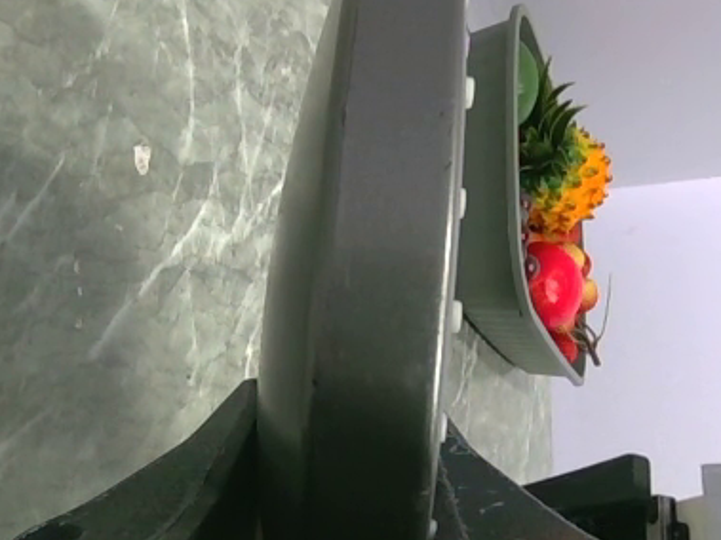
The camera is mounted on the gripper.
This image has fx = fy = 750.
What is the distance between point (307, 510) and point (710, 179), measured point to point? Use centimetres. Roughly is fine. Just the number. 101
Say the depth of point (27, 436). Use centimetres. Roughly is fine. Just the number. 19
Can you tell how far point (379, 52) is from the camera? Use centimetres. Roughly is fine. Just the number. 9
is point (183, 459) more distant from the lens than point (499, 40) no
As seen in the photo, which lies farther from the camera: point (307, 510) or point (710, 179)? point (710, 179)
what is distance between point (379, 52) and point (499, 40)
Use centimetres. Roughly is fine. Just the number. 48
